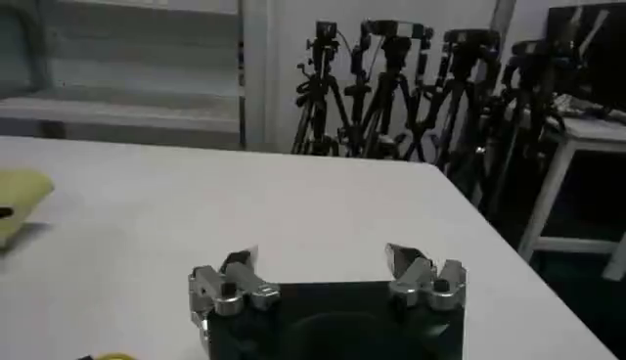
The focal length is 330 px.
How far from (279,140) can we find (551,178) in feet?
3.808

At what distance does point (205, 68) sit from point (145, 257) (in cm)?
121.2

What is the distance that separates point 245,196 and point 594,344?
0.429 m

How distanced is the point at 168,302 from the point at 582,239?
1.709 m

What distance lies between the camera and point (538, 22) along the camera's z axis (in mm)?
1509

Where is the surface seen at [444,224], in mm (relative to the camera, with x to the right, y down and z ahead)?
(181, 54, 458)

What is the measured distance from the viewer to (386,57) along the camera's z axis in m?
1.198

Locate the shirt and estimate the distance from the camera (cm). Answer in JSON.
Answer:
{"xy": [18, 196], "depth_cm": 33.6}

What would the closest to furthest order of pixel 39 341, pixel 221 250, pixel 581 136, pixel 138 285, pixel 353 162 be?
pixel 39 341 → pixel 138 285 → pixel 221 250 → pixel 353 162 → pixel 581 136

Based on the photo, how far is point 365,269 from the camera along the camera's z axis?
14.05 inches

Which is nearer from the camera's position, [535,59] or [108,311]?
[108,311]

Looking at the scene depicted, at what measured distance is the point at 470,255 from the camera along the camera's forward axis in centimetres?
39.3

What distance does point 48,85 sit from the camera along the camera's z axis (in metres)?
1.364

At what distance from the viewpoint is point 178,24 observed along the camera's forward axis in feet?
4.295

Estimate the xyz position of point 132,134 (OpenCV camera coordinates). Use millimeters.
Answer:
(-827, -232, 1443)

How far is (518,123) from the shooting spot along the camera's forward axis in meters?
1.193

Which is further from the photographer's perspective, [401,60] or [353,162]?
[401,60]

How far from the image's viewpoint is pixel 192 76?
4.549 feet
